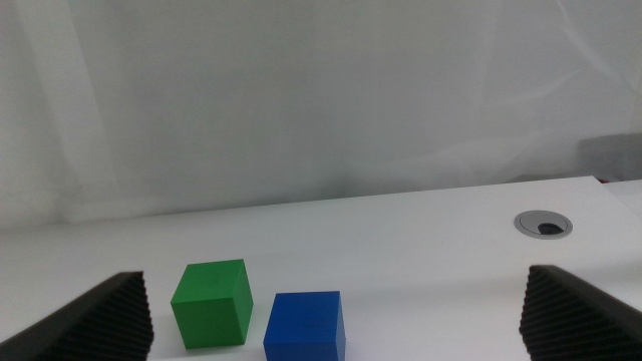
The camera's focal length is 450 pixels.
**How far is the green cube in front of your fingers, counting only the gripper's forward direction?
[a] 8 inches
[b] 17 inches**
a

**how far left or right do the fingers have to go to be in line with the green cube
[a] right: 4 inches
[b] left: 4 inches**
b

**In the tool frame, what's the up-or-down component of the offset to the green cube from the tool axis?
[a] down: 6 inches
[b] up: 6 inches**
a

